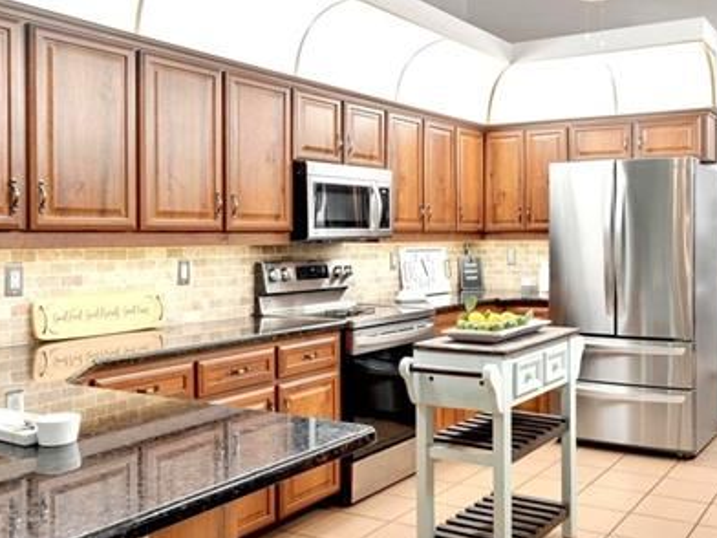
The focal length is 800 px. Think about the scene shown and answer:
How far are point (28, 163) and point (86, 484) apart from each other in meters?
2.00

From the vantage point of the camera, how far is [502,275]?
630cm

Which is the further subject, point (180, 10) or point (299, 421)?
point (180, 10)

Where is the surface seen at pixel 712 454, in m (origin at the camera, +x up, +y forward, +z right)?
(-1.16, 4.85, 2.25)

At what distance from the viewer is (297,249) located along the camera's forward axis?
479 centimetres

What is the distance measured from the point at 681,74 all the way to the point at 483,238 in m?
1.94

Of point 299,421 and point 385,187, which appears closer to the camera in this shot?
point 299,421

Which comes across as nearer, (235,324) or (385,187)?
(235,324)

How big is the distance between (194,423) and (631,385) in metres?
3.66

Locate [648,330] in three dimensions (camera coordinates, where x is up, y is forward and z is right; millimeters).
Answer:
(-380, 4858, 1846)

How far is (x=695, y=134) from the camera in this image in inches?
191

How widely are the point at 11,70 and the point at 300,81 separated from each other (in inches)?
64.5

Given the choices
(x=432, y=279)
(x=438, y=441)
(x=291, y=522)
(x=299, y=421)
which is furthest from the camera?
(x=432, y=279)

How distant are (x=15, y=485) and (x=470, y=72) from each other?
4810mm

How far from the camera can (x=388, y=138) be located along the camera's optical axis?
5.09 metres

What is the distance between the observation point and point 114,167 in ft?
11.6

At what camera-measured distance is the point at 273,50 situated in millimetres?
4438

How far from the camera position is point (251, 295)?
454cm

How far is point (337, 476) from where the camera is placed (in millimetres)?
4132

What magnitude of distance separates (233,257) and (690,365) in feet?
9.18

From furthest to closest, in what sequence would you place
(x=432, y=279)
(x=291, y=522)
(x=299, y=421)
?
1. (x=432, y=279)
2. (x=291, y=522)
3. (x=299, y=421)

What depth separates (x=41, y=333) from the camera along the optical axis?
3.47 metres

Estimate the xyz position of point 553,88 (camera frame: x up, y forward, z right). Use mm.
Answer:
(1341, 5682, 1461)
